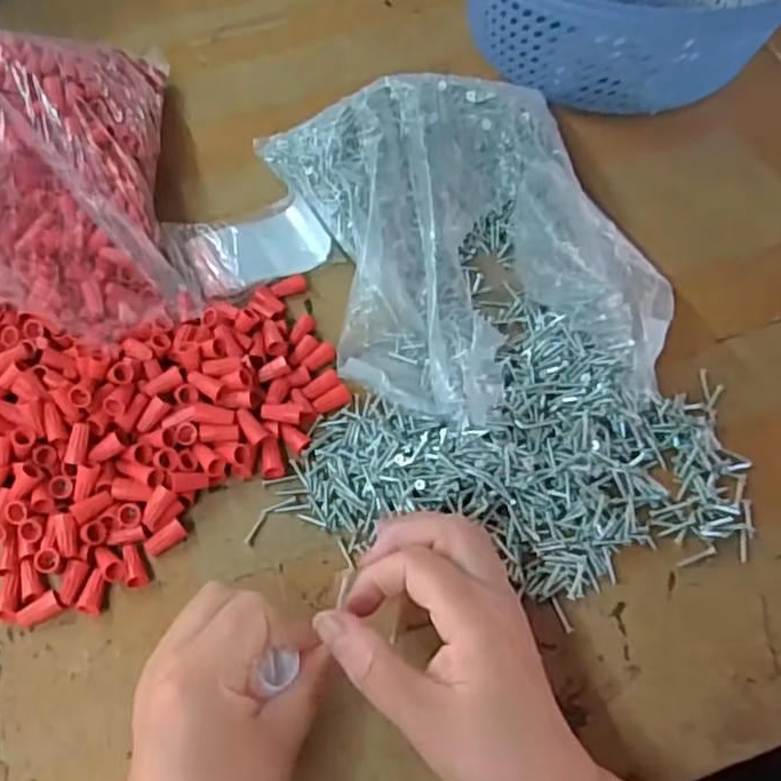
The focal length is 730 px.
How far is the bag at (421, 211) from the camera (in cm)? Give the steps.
Opposite edges: (357, 91), (484, 420)
Physical span ≈ 22.0 cm
Span in the image = √((484 - 357)² + (420 - 91)²) = 353 px
Depth = focal length × physical span / span in the image = 730 × 22.0 / 353 = 45.5 cm
